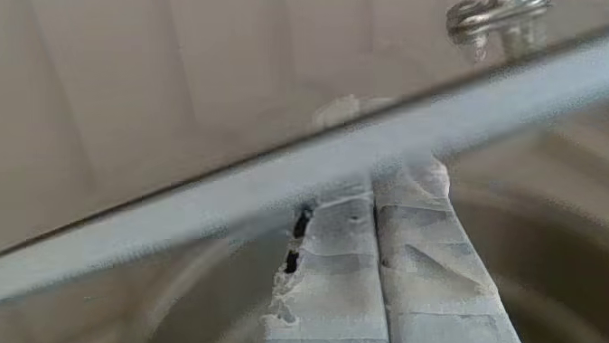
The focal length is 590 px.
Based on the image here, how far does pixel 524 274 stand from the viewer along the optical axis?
1.290 ft

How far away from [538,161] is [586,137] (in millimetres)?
56

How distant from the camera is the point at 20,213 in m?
0.373

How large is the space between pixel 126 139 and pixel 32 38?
8.8 centimetres

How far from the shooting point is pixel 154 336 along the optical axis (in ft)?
1.139

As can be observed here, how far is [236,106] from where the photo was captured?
0.422 m

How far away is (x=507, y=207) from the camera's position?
15.28 inches

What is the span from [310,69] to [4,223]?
232 millimetres

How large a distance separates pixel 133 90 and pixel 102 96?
1.9 cm

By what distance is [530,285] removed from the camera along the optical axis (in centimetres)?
39.2

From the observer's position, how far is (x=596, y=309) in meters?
0.358

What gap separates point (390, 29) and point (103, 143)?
0.235 meters

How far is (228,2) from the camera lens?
1.242ft

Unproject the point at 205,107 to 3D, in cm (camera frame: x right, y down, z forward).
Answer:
(-6.7, -4.5, 40.8)

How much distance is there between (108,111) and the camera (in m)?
0.371

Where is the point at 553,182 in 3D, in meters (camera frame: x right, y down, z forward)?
(0.246, 0.010, 0.572)

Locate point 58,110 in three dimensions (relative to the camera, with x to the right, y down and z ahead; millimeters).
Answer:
(-147, -36, 354)
